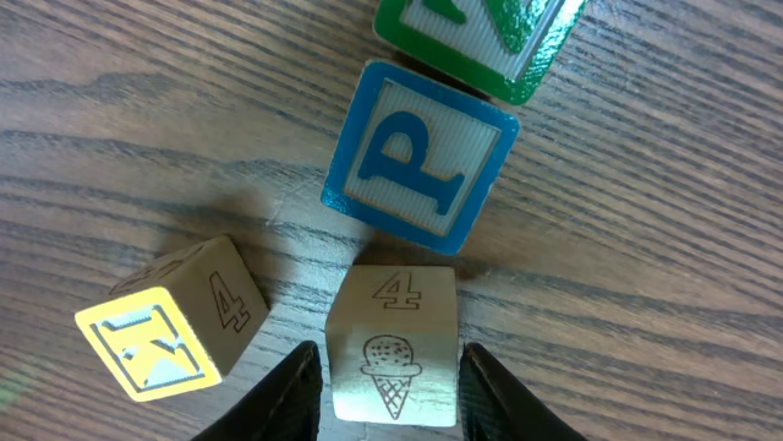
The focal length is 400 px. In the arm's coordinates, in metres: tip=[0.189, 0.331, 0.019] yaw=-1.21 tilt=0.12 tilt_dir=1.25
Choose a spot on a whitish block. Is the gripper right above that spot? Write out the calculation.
Whitish block: pixel (393, 316)
Going straight down, the gripper lands at: (387, 364)
Offset right in the picture ≈ 0.001 m
Offset up in the picture ≈ 0.014 m
Picture right, in the arm's axes = (cos(yaw), sin(yaw)) = (cos(-1.21), sin(-1.21)) = (0.353, -0.936)
Picture up, in the arm's axes = (-sin(yaw), cos(yaw)) = (0.936, 0.353)
Move = offset right × picture right + offset up × picture up = 0.001 × (0.353, -0.936) + 0.014 × (0.936, 0.353) = (0.013, 0.004) m
Target = tip + move = (0.189, 0.331) + (0.013, 0.004) = (0.202, 0.335) m
Distance to move = √(0.013² + 0.004²) = 0.014 m
Lined up (within 0.02 m)? 0.014 < 0.02, so yes
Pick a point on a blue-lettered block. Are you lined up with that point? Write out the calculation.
Blue-lettered block: pixel (425, 142)
Going straight down, the gripper lands at: (387, 364)
Offset right in the picture ≈ 0.007 m
Offset up in the picture ≈ 0.054 m
Picture right, in the arm's axes = (cos(yaw), sin(yaw)) = (cos(-1.21), sin(-1.21)) = (0.353, -0.936)
Picture up, in the arm's axes = (-sin(yaw), cos(yaw)) = (0.936, 0.353)
Move = offset right × picture right + offset up × picture up = 0.007 × (0.353, -0.936) + 0.054 × (0.936, 0.353) = (0.053, 0.013) m
Target = tip + move = (0.189, 0.331) + (0.053, 0.013) = (0.242, 0.344) m
Distance to move = √(0.053² + 0.013²) = 0.055 m
Lined up (within 0.02 m)? 0.055 ≥ 0.02, so no
